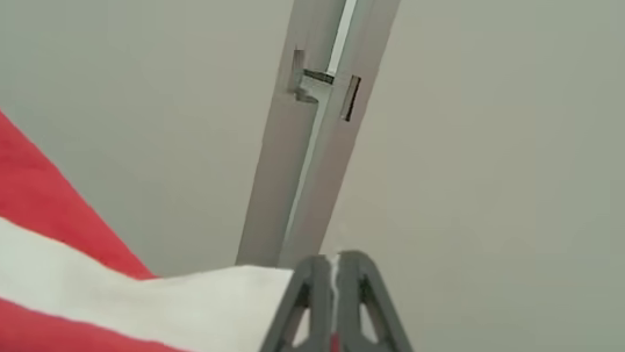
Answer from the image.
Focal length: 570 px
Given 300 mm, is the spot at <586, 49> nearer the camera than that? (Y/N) N.
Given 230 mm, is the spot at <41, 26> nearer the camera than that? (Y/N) N.
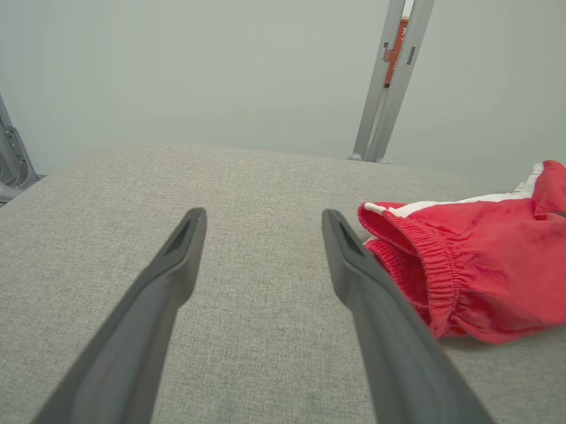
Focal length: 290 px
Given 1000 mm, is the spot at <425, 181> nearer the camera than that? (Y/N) Y.
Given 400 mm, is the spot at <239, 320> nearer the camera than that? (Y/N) Y.
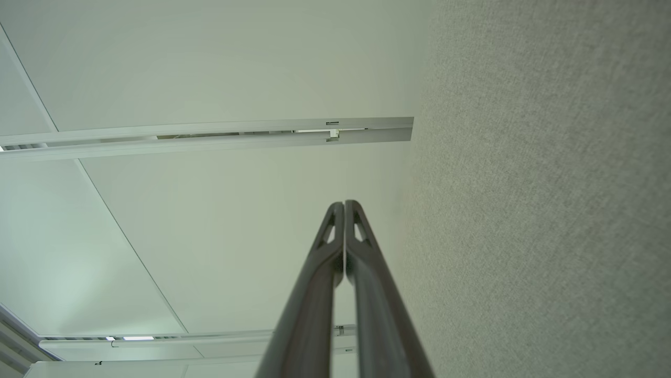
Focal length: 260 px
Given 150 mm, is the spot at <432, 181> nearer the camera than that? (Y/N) N.
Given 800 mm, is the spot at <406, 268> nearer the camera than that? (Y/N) Y.
